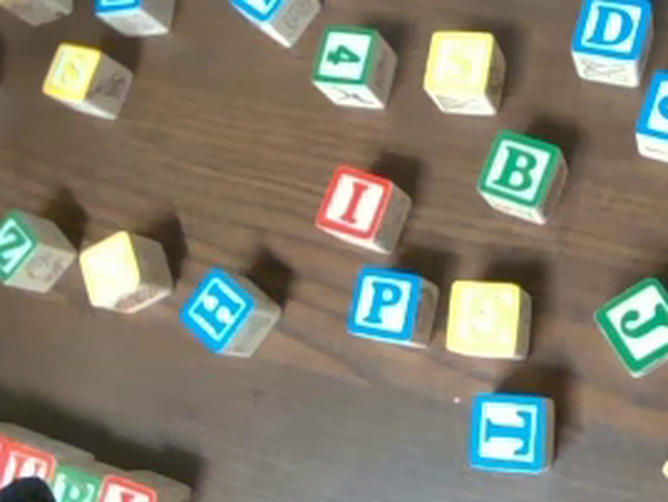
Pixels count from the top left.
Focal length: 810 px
camera-to-point (443, 65) distance: 37.4 centimetres
point (50, 344) to point (530, 88) dist: 29.3 centimetres
estimated depth of point (326, 279): 40.8 centimetres
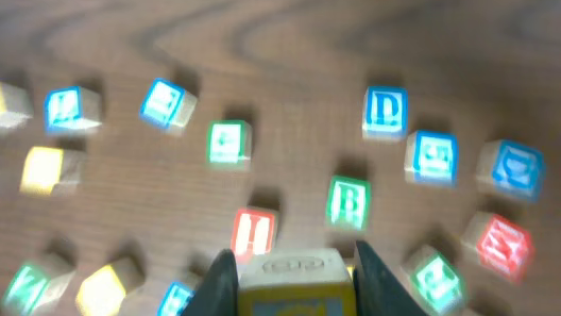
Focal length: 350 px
camera-to-point (281, 211) distance: 30.0 centimetres
point (281, 211) to point (15, 297) dist: 23.5 centimetres
estimated depth of point (482, 209): 27.9 centimetres
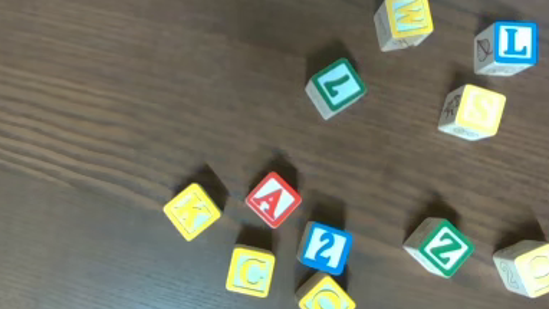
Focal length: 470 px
camera-to-point (377, 286) distance: 35.6 centimetres
point (341, 85) to point (446, 157) dist: 10.3 centimetres
estimated depth of point (161, 23): 36.5 centimetres
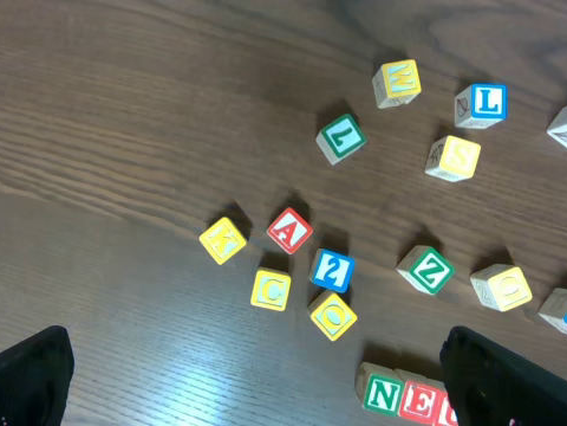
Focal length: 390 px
camera-to-point (523, 302) distance: 33.6 centimetres
point (384, 27) to point (549, 19) dist: 15.7 centimetres
estimated depth of point (410, 86): 34.0 centimetres
